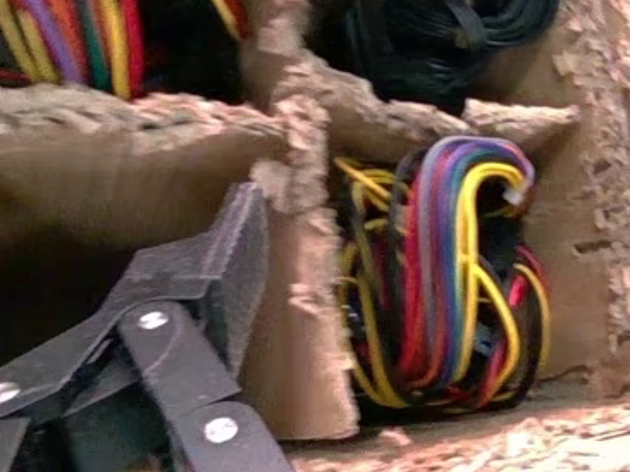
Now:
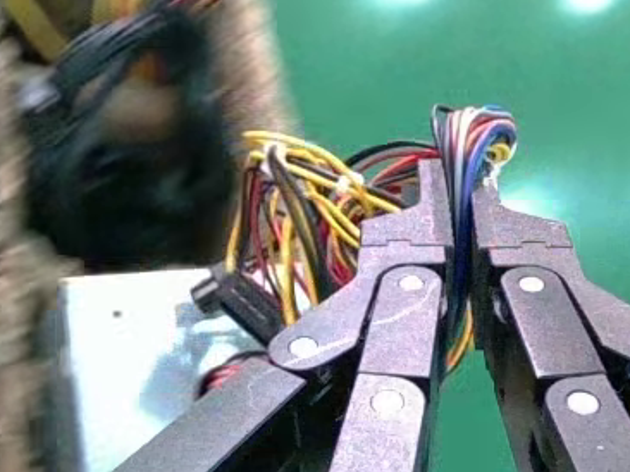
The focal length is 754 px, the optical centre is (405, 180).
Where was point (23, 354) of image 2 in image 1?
[322, 199]
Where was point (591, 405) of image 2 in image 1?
on the gripper
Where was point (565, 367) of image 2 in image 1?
on the gripper
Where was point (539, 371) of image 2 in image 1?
on the gripper
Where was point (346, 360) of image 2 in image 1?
on the gripper
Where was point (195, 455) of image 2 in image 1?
on the gripper
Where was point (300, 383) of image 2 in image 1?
on the gripper
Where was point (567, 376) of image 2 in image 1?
on the gripper
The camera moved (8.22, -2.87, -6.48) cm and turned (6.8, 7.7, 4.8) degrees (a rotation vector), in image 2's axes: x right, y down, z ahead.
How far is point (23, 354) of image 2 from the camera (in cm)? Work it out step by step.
Match in image 1: (322, 199)
Lens distortion: small
With the camera's turn undone = (322, 199) rotated by (-6.8, -7.7, -4.8) degrees = (222, 302)
Parallax in x = 222 - 23 = 199 px
Pixels from centre = 222 - 405 = -183 px
Depth = (focal length × move right - pixels from centre × move ahead) / parallax = (754 × 8.22 - (-183) × (-6.48)) / 199 = (6197.88 - 1185.84) / 199 = 5012.04 / 199 = 25.2 cm
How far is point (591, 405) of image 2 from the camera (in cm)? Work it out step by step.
Match in image 1: it moves with the camera, so can't triangulate
Depth ≈ 8.7 cm
